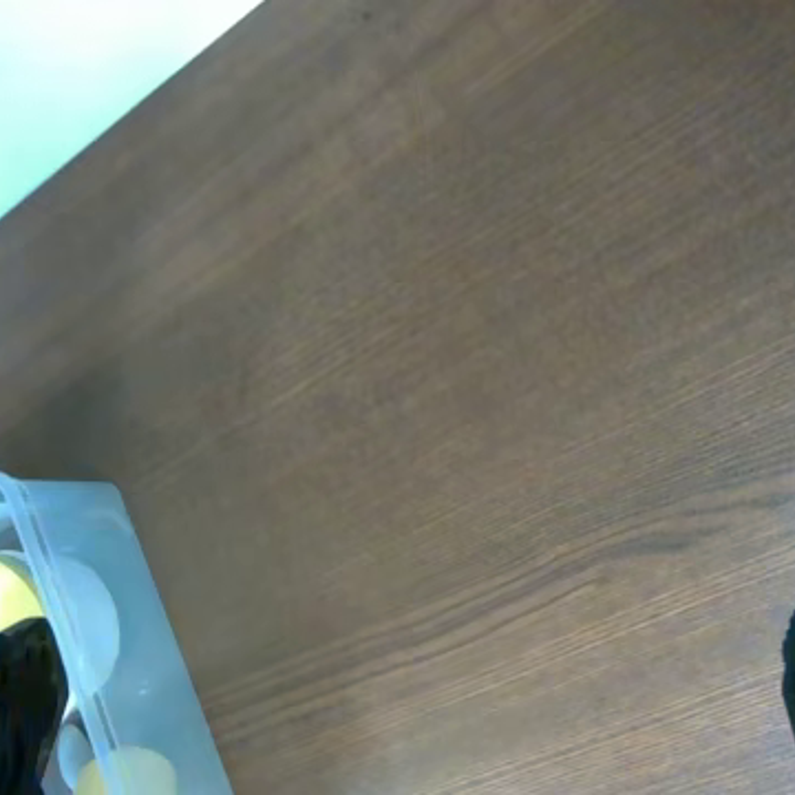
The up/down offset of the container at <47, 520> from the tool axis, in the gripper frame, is 16.7 centimeters down.
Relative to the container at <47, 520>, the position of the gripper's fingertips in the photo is lower.
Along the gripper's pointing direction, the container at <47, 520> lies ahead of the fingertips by 27.3 centimeters.
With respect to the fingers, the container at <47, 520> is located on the left.
